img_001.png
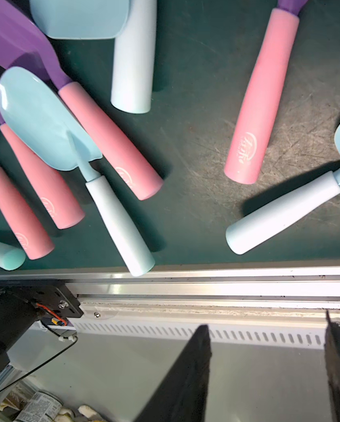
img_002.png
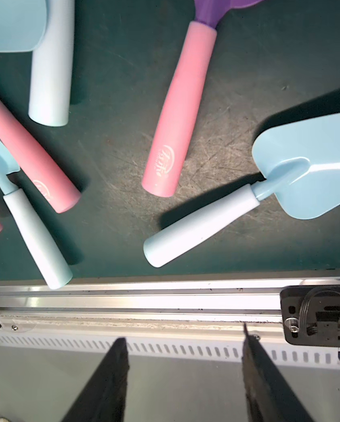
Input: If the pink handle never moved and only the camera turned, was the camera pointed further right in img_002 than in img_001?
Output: yes
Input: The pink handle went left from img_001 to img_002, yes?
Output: yes
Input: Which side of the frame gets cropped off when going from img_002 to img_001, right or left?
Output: right
